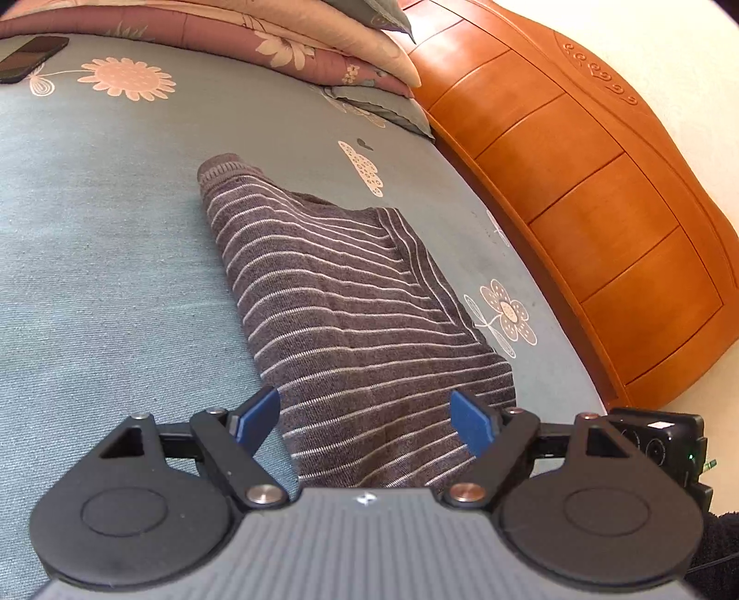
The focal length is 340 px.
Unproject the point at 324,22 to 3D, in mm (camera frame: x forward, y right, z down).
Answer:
(521, -85, -596)

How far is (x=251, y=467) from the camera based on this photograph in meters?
0.07

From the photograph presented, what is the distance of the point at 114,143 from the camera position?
225mm

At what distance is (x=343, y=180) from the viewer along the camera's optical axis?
0.45 metres

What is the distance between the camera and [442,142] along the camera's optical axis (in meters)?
0.96

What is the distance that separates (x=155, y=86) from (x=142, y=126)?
113 millimetres

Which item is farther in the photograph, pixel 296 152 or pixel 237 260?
pixel 296 152

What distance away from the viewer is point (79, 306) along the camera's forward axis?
0.508ft

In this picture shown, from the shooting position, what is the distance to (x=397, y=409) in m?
0.25

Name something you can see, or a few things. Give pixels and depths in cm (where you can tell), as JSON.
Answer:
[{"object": "dark phone", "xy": [33, 57]}, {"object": "orange wooden headboard", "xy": [590, 194], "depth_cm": 73.9}, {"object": "blue-grey bedspread", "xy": [101, 240], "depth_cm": 18.4}]

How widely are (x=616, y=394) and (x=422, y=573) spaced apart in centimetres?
93.8

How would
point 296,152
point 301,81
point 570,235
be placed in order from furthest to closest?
point 570,235 > point 301,81 > point 296,152

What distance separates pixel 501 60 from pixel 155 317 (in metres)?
1.19

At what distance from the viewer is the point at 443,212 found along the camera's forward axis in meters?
0.64

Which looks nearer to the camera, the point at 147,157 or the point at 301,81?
the point at 147,157

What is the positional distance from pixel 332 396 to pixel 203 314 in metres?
0.10

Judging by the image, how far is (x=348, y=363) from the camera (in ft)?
0.75

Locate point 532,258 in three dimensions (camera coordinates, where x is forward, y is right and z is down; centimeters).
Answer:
(83.3, 44.3, -14.1)
